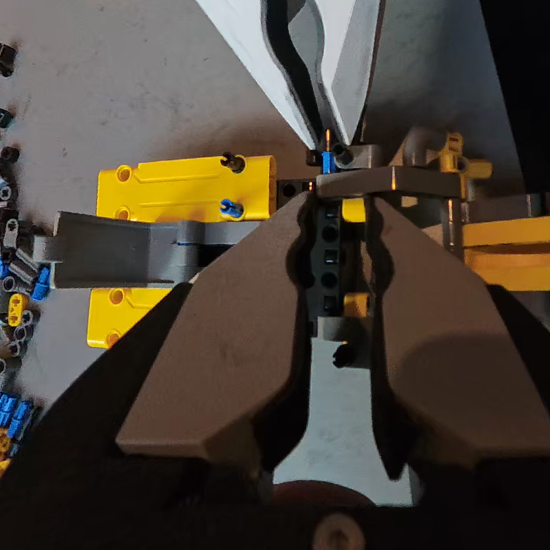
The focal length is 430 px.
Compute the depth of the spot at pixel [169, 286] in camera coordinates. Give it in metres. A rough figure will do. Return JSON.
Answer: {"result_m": 0.16}
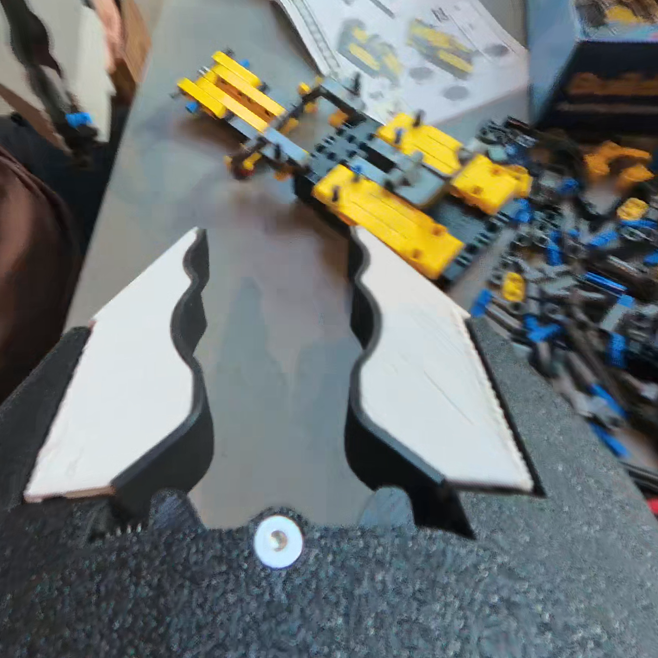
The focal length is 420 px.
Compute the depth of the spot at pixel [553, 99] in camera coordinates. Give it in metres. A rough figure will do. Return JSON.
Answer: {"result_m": 0.23}
